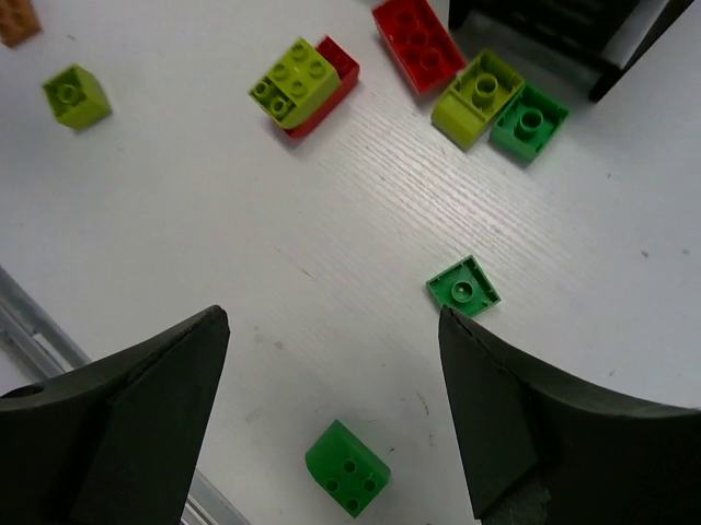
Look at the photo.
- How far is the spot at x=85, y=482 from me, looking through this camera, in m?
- Roughly 0.071 metres.
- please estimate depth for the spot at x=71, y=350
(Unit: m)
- Depth: 0.322 metres.
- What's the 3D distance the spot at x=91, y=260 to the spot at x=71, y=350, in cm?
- 7.0 centimetres or so.
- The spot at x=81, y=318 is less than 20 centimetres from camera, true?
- No
